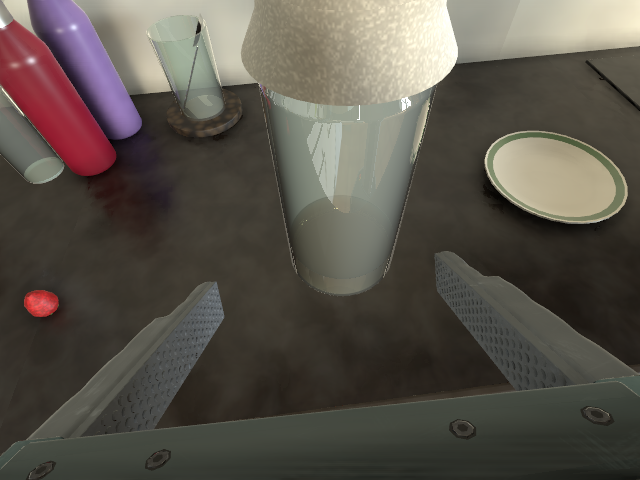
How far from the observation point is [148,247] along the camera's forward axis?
1.543 ft

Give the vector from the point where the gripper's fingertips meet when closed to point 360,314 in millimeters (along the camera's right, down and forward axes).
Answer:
(44, 60, 198)

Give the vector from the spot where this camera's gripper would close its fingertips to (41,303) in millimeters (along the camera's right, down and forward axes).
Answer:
(-327, 46, 194)

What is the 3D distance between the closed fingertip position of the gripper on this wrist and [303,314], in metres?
0.211

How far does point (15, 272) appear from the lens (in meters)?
0.454

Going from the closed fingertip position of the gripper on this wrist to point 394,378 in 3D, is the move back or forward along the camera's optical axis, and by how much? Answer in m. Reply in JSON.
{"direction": "forward", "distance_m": 0.156}

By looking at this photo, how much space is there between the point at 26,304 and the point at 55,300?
1.05 inches

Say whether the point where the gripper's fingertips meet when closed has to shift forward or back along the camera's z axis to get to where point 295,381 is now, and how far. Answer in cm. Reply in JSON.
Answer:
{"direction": "forward", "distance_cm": 15.7}

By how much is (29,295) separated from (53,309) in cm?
3.0

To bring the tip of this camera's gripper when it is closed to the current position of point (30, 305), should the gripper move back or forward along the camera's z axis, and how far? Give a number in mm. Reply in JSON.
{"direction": "forward", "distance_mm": 189}

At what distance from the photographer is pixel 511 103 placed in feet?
2.080

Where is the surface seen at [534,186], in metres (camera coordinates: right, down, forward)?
(0.314, -0.078, 0.505)

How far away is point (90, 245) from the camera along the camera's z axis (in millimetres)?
475

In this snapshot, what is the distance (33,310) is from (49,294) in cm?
2.2

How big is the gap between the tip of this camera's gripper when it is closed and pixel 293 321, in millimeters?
210

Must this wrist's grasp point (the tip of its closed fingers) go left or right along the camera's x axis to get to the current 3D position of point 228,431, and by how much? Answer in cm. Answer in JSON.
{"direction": "left", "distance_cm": 2.3}

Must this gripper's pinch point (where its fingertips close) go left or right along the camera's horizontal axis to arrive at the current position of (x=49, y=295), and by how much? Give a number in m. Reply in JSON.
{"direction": "left", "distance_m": 0.326}

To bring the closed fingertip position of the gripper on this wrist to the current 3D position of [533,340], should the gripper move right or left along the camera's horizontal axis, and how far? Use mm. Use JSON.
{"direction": "right", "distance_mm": 62}

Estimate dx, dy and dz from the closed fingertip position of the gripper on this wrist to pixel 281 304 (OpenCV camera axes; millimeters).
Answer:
(-50, 50, 209)

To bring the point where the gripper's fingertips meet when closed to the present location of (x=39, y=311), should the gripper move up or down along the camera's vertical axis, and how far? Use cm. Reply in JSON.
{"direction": "down", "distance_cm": 5.6}
